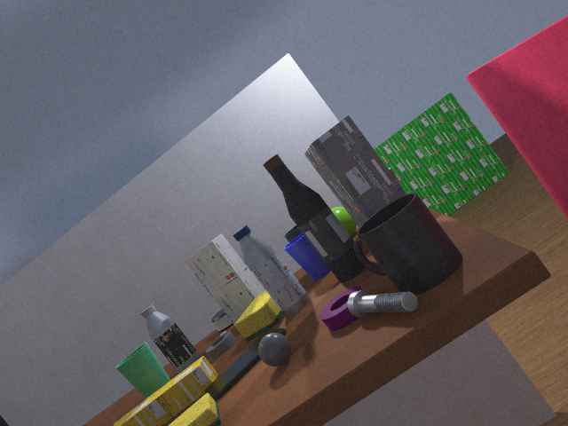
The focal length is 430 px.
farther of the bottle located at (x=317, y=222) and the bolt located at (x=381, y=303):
The bottle.
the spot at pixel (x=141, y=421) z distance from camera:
66.1 centimetres.
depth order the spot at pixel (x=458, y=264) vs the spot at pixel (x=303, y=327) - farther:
The spot at pixel (x=303, y=327).
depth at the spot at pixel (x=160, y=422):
66.2 centimetres.
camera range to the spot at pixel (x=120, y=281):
135.5 centimetres.
